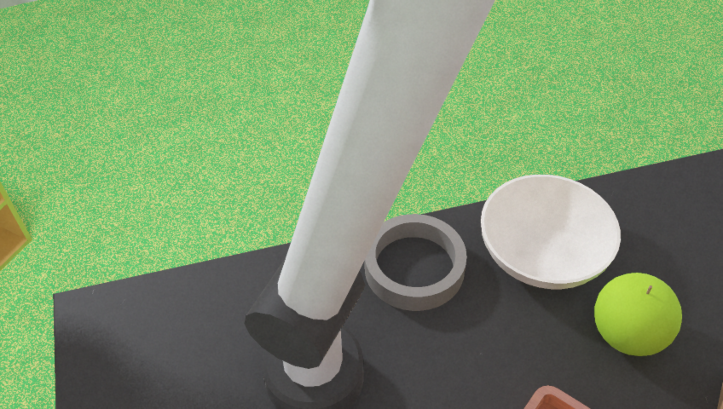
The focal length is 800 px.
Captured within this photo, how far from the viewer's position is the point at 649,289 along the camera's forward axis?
66.7 centimetres

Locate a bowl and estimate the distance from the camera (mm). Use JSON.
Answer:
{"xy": [550, 231], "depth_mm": 796}

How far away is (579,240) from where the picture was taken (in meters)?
0.79

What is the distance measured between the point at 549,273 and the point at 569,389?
11.9 centimetres

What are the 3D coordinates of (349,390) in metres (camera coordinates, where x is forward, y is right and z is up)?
(0.658, -0.010, -0.154)

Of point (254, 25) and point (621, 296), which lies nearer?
point (621, 296)

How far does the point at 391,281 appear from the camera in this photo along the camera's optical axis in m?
0.74

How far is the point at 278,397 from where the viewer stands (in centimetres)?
65.5

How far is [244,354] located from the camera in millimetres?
716

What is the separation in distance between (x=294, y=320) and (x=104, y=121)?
1747 millimetres

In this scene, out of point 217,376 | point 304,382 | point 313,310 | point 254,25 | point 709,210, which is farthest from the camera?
point 254,25

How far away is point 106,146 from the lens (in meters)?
2.10

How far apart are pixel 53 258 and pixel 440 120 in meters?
1.04

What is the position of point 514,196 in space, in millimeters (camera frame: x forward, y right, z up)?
(798, 153, 8)

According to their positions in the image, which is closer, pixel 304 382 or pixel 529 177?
pixel 304 382

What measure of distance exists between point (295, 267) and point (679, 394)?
0.38 m

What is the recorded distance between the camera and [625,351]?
2.256ft

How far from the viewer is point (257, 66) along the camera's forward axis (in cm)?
229.1
